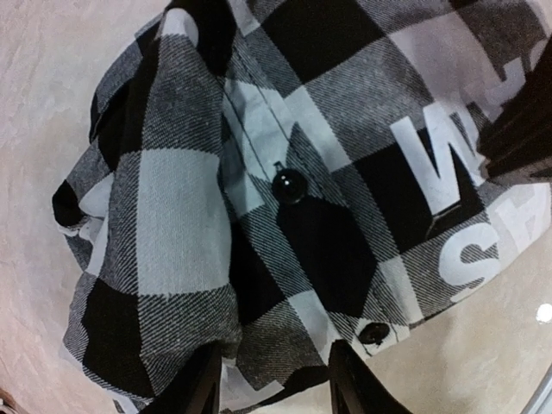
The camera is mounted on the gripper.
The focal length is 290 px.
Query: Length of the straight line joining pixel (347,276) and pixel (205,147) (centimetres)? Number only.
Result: 6.4
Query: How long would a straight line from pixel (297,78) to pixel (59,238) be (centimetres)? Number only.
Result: 18.8
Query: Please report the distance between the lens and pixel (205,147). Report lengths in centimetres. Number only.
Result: 8.4
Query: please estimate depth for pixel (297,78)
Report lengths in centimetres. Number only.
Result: 10.2
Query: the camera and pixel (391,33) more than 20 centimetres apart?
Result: nope
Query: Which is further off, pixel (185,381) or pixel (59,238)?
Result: pixel (59,238)
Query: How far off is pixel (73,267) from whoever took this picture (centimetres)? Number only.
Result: 16.7
